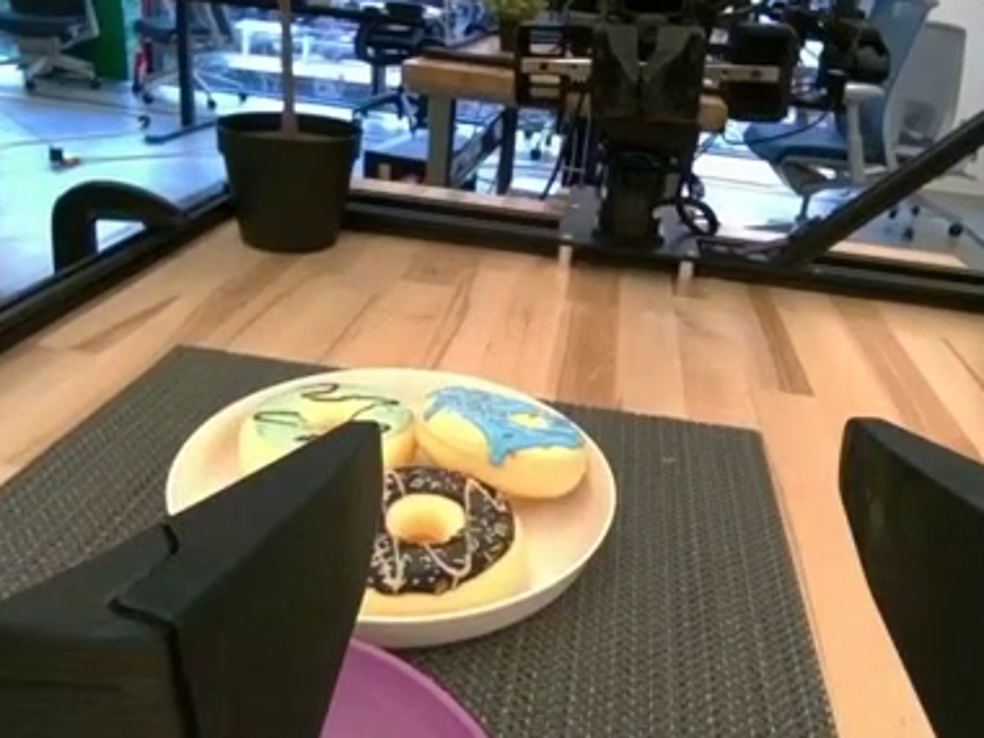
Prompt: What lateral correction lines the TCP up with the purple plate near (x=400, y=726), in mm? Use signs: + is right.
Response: -54

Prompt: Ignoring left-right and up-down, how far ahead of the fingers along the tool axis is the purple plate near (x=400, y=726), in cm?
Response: 10.1

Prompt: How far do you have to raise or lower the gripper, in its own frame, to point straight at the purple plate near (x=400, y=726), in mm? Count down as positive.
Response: 150

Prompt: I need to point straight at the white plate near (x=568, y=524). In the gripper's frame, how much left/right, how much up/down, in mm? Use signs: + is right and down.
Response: [1, 161]

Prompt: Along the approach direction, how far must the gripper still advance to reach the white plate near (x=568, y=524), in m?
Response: 0.226

